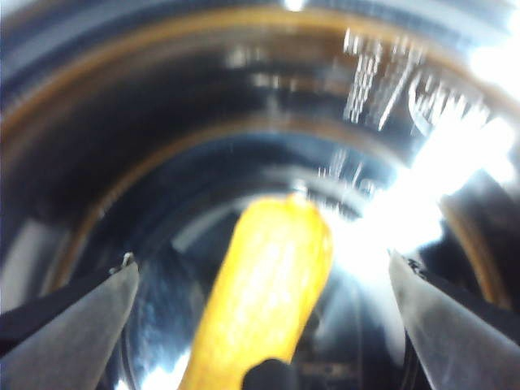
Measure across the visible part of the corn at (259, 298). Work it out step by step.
Actual size: about 3.5 cm
Edge pixels: (214, 284), (310, 315)
Size in pixels = sqrt((310 - 214)^2 + (315 - 284)^2) = 101 px
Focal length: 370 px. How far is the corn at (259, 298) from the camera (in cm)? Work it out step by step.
Distance from the camera = focal length * actual size / size in pixels = 370 * 3.5 / 101 = 12.8 cm
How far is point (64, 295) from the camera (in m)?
0.096
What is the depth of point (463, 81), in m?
0.119
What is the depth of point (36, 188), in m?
0.131
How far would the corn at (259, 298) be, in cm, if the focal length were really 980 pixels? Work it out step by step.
Distance from the camera = focal length * actual size / size in pixels = 980 * 3.5 / 101 = 34.0 cm
